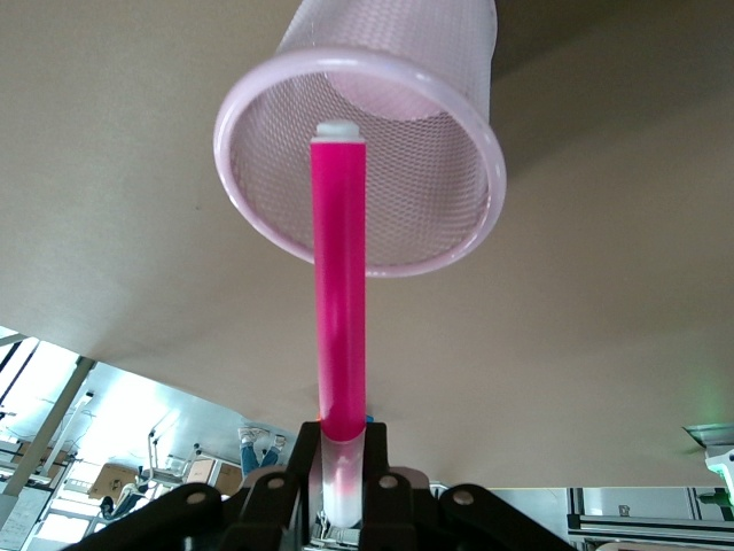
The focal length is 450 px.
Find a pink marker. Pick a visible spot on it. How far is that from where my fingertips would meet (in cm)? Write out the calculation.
Where the fingertips would meet: at (342, 448), depth ≈ 16.4 cm
Pink marker: at (337, 146), depth ≈ 10.7 cm
Forward = object depth − fingertip depth = 10.7 − 16.4 = -5.7 cm
Right of the fingertips ≈ 0.2 cm
Down from the fingertips ≈ -9.5 cm
Total distance = √(forward² + right² + down²) = √((-5.7)² + 0.2² + (-9.5)²) = 11.1 cm
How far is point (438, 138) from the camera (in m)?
0.200
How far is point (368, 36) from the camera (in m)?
0.105
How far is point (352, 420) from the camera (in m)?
0.140
